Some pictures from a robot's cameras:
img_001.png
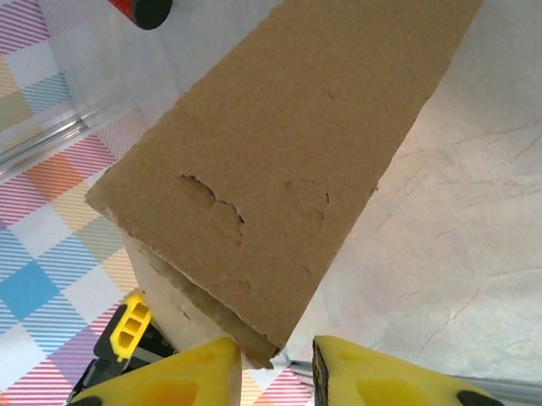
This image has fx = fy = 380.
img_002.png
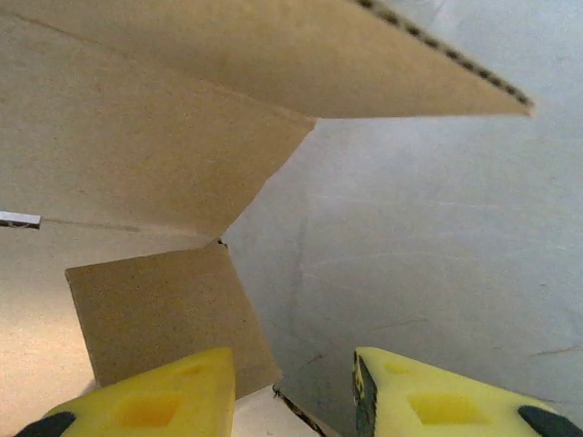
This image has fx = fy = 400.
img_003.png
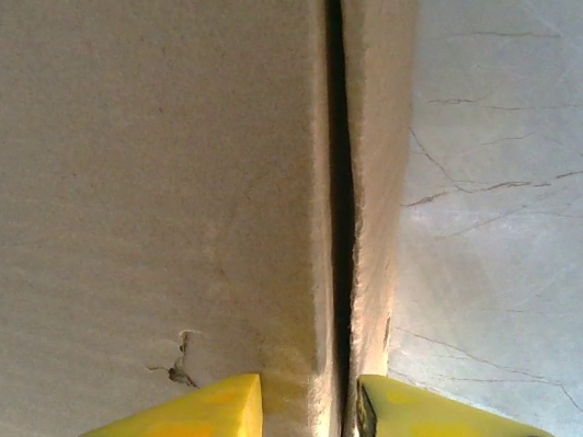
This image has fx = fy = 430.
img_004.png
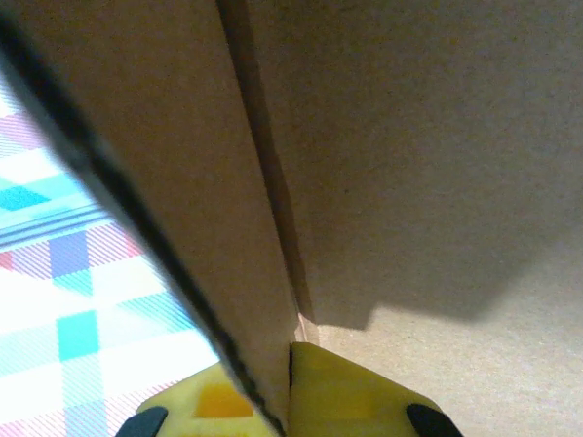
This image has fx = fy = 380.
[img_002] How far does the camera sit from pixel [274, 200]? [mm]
170 mm

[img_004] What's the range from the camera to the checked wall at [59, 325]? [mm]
777 mm

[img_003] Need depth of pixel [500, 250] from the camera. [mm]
134 mm

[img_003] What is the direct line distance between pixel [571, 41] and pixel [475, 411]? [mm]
87 mm

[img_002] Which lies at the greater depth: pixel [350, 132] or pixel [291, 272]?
Pixel [291, 272]

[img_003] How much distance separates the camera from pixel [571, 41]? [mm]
100 mm

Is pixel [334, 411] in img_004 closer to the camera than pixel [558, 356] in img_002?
Yep

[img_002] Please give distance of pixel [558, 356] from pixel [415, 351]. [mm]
47 mm

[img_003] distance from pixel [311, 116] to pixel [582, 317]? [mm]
113 mm

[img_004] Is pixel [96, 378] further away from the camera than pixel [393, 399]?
Yep

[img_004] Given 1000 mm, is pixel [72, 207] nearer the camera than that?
Yep

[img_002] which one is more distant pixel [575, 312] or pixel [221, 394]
Pixel [575, 312]

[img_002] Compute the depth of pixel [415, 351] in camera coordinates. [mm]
153 mm

